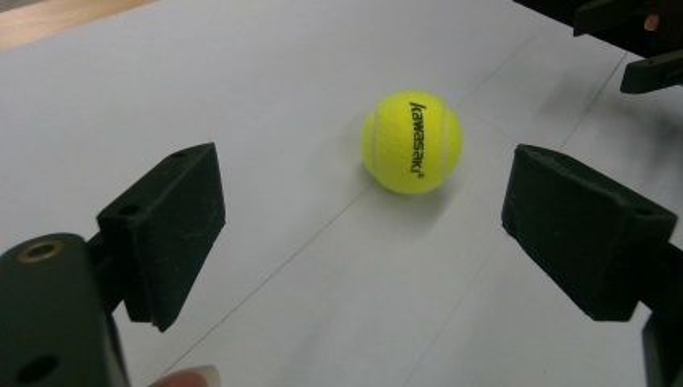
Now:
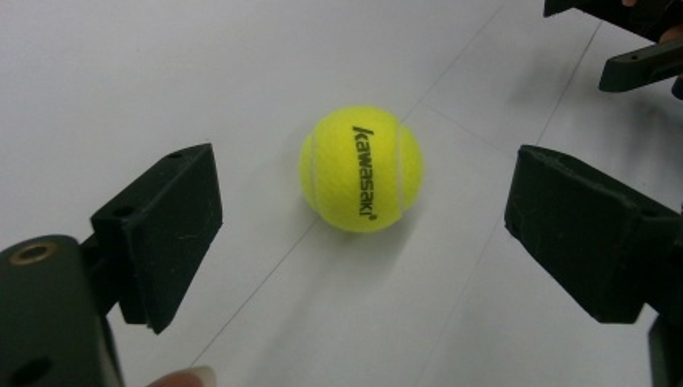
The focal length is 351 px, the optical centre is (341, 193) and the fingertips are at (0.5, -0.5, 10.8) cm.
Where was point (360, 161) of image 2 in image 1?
[414, 127]
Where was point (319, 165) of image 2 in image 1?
[381, 130]
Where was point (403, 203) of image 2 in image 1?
[446, 167]
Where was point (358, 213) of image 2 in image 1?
[409, 170]
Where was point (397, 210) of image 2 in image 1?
[440, 173]
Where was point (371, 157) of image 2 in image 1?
[423, 124]
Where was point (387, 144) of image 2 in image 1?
[436, 116]
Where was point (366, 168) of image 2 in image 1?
[419, 132]
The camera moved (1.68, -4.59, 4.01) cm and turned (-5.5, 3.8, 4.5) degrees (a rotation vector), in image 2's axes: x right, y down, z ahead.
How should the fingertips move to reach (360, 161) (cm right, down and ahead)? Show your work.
Match in image 1: (414, 127)
Lens distortion: small
Without the rotation = (414, 127) rotated by (5.5, -3.8, -4.5) degrees = (385, 88)
Parallax in y = 88 - 161 = -73 px
Pixels from centre = 88 - 193 = -105 px
Depth = (focal length · move down - pixels from centre · move ahead) / parallax = (351 · (-4.59) - (-105) · 4.01) / (-73) = (-1611.09 - (-421.05)) / (-73) = -1190.04 / (-73) = 16.3 cm
Right of the camera = (x - centre x) · depth / focal length = (360 - 341) · 16.3 / 351 = 0.9 cm
Down from the camera = (y - centre y) · depth / focal length = (161 - 193) · 16.3 / 351 = -1.5 cm
From the fingertips = (right, down, depth) - fingertips = (0.9, -1.5, 16.3) - (0.5, -0.5, 10.8) = (0.4, -1.0, 5.5) cm
Between the fingers? no
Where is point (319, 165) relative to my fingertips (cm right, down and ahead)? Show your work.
Match in image 1: (381, 130)
Lens distortion: small
Without the rotation = (381, 130) rotated by (5.5, -3.8, -4.5) degrees = (352, 93)
Parallax in y = 93 - 165 = -72 px
Pixels from centre = 93 - 193 = -100 px
Depth = (focal length · move down - pixels from centre · move ahead) / parallax = (351 · (-4.59) - (-100) · 4.01) / (-72) = (-1611.09 - (-401)) / (-72) = -1210.09 / (-72) = 16.8 cm
Right of the camera = (x - centre x) · depth / focal length = (319 - 341) · 16.8 / 351 = -1.1 cm
Down from the camera = (y - centre y) · depth / focal length = (165 - 193) · 16.8 / 351 = -1.3 cm
From the fingertips = (right, down, depth) - fingertips = (-1.1, -1.3, 16.8) - (0.5, -0.5, 10.8) = (-1.6, -0.8, 6.0) cm
Between the fingers? no
